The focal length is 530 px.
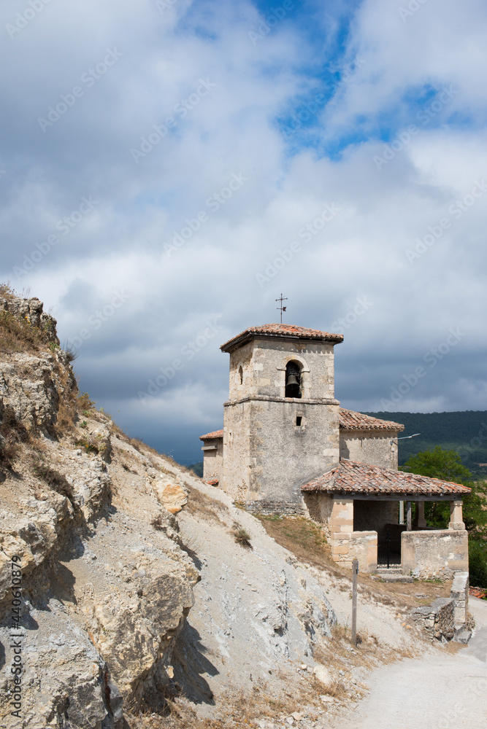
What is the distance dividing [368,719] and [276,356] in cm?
1469

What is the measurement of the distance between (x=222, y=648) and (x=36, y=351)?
631 cm

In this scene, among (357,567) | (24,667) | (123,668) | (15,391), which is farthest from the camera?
(357,567)

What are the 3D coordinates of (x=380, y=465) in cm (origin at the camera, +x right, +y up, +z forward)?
(640, -474, 2481)

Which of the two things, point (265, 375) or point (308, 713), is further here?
point (265, 375)

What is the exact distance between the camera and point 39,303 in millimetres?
10875

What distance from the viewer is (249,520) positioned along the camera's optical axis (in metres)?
17.5

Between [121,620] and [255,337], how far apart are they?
16802mm

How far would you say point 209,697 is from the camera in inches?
307

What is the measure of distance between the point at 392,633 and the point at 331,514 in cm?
541

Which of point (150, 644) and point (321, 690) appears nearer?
point (150, 644)

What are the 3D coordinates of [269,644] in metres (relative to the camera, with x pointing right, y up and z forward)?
(0.52, -5.51, 10.42)

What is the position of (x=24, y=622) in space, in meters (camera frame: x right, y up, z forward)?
(-2.16, -2.55, 5.23)

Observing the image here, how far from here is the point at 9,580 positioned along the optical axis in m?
5.04

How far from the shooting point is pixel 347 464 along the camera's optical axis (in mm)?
22594

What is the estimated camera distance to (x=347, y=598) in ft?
51.2

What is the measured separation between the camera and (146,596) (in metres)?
6.95

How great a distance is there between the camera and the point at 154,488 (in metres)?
10.9

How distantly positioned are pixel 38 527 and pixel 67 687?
1672mm

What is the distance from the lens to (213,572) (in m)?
11.5

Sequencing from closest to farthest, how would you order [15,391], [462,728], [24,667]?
[24,667], [15,391], [462,728]

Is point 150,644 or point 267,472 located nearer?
point 150,644

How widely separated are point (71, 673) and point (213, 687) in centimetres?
387
